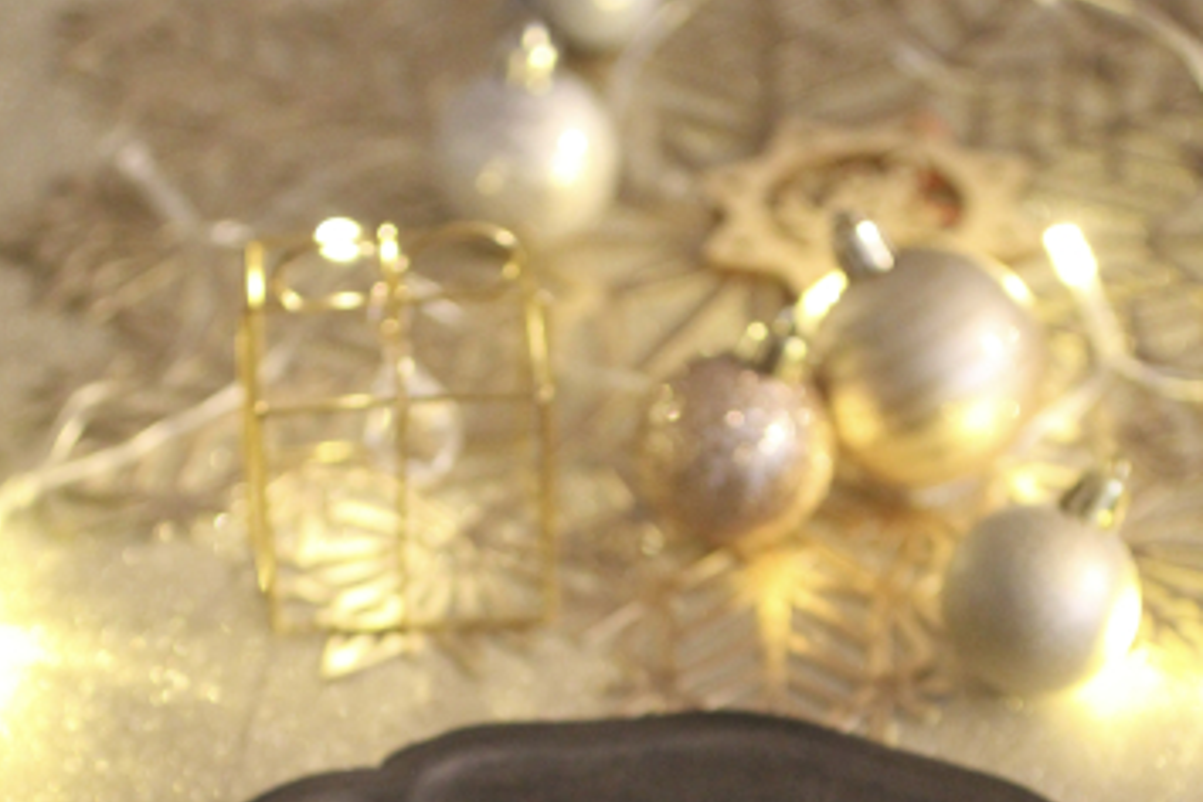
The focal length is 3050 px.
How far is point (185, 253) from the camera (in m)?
0.87
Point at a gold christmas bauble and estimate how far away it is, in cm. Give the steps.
Position in the image: (926, 361)
Endpoints: (919, 246), (936, 484)
Apparent size = √((936 − 919)² + (484 − 246)²) = 239 px
Physical size ≈ 5.7 cm
Distance = focal length × physical size ÷ apparent size = 3050 × 5.7 ÷ 239 = 72.7 cm
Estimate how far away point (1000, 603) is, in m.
0.69
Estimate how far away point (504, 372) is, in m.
0.82
